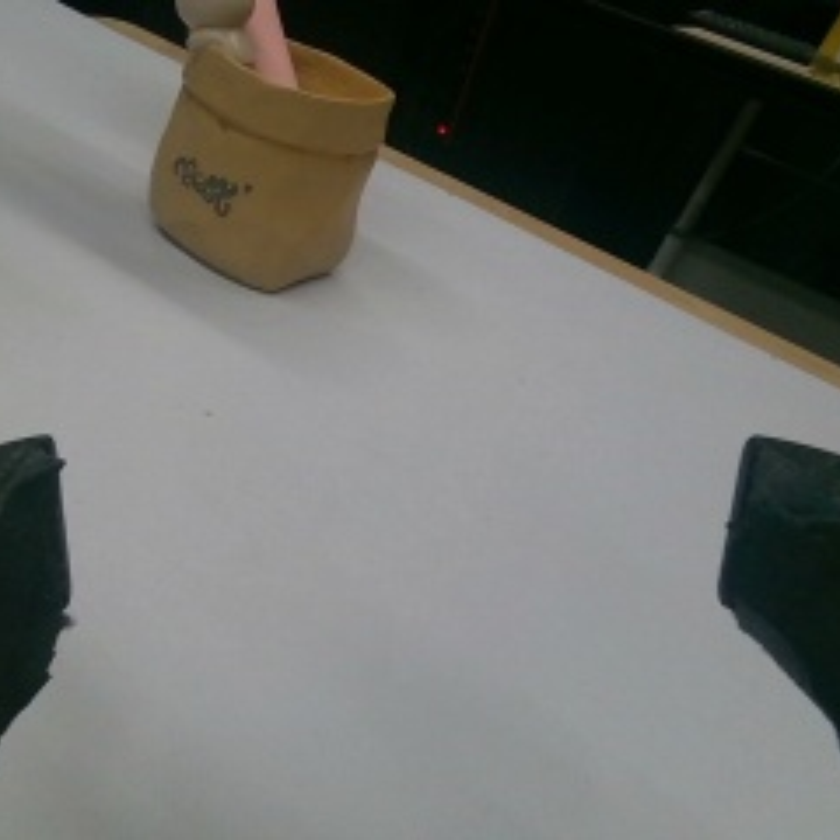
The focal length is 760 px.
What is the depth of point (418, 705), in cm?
16.7
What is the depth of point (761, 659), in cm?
20.6
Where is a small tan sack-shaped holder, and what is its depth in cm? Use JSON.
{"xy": [271, 162], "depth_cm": 26.8}
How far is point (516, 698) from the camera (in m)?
0.175
